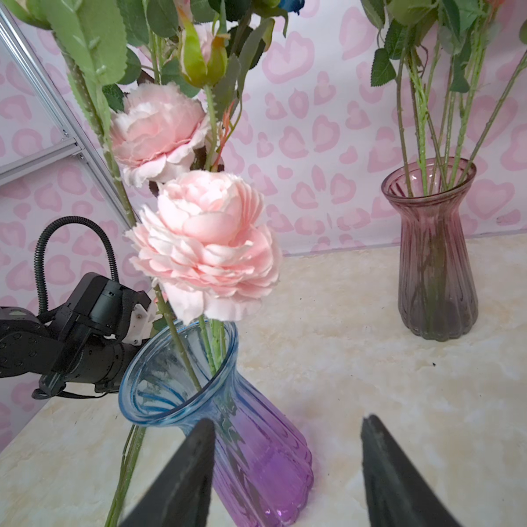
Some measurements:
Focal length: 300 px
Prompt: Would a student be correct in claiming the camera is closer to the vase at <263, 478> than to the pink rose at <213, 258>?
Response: No.

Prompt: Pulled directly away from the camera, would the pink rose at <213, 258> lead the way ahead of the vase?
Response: No.

